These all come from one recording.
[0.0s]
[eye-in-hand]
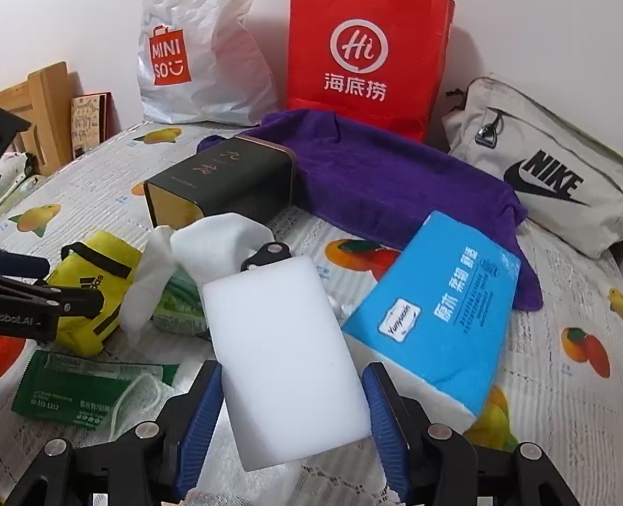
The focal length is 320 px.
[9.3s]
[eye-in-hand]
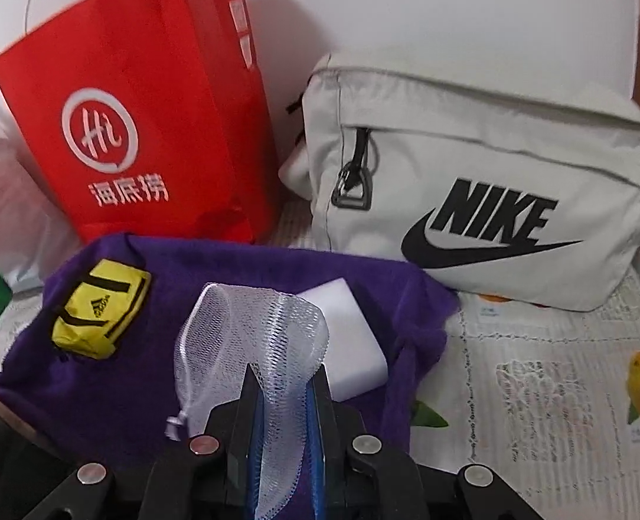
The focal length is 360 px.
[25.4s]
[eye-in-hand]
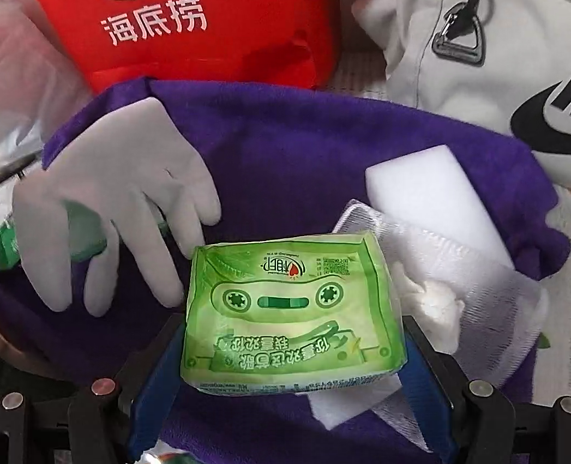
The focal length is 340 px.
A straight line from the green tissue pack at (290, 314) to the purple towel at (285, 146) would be 141 mm long.
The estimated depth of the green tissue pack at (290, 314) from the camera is 107 mm.
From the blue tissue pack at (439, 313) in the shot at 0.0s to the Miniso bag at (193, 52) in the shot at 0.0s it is 459 mm.
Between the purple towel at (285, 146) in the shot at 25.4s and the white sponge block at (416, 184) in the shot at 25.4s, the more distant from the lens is the purple towel.
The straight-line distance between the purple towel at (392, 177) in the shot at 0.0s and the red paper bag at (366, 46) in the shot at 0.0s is 199 mm.
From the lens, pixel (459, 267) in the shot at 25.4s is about 129 mm away.
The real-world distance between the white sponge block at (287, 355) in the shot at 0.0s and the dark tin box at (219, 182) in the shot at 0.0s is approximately 168 mm.
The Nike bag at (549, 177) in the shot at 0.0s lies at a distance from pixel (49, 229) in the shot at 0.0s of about 632 mm.
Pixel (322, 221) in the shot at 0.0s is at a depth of 317 mm.
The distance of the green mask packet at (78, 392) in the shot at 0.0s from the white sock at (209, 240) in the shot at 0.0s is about 138 mm.
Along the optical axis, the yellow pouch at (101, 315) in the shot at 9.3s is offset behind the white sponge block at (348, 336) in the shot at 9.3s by 51 mm.
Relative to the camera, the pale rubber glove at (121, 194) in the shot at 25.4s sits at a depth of 176 mm.
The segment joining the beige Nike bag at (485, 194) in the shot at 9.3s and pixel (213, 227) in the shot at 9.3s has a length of 228 mm.
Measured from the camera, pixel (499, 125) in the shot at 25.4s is 167 mm away.
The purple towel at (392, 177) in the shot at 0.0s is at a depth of 401 mm.
